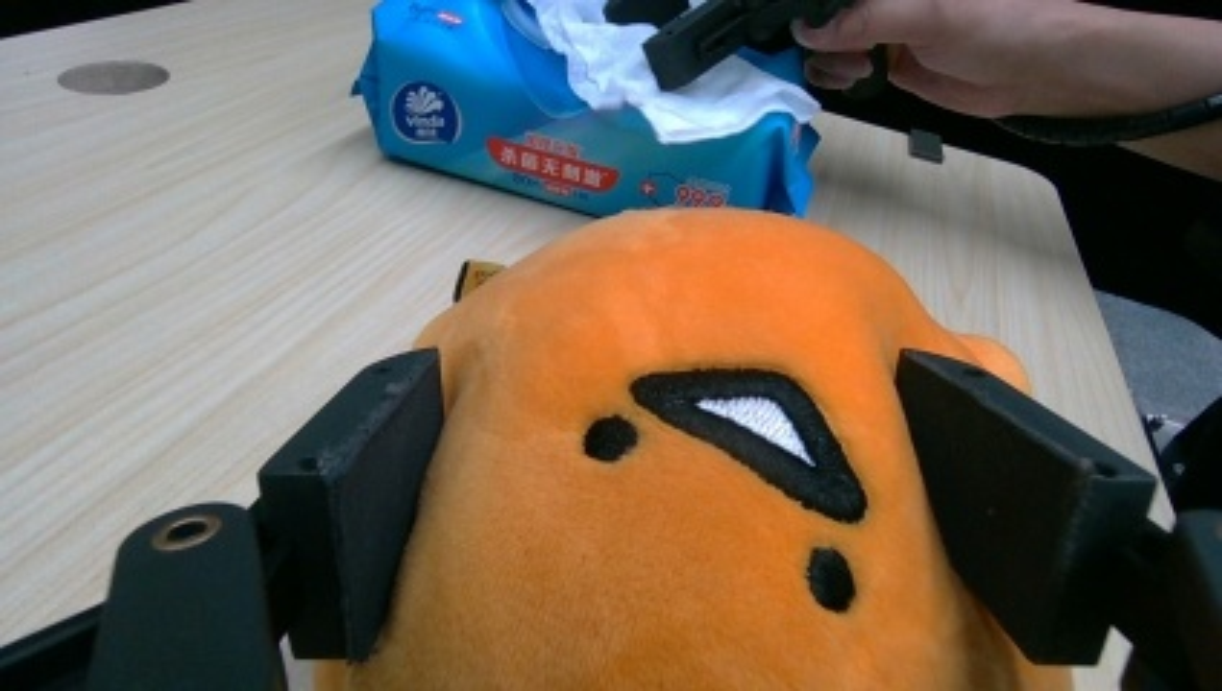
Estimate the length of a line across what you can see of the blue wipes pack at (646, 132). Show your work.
Real span ≈ 20.4 cm
Opposite edges: (369, 55), (810, 179)
Span in the image = √((810 - 369)² + (179 - 55)²) = 458 px
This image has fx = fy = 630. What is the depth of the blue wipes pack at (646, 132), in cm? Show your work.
Distance = focal length · real span / span in the image = 630 · 20.4 / 458 = 28.1 cm
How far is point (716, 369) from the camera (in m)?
0.080
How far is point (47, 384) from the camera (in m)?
0.185
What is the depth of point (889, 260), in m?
0.305
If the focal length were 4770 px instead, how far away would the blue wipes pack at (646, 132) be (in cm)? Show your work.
Distance = focal length · real span / span in the image = 4770 · 20.4 / 458 = 212.5 cm
